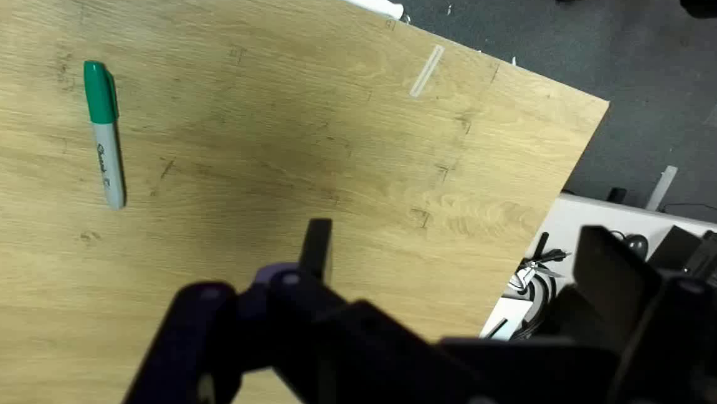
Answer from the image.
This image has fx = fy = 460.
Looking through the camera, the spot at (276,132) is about 46 centimetres away.
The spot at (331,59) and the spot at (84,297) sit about 36 centimetres from each other.
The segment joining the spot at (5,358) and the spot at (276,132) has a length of 38 centimetres.
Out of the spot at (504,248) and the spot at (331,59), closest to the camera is the spot at (331,59).
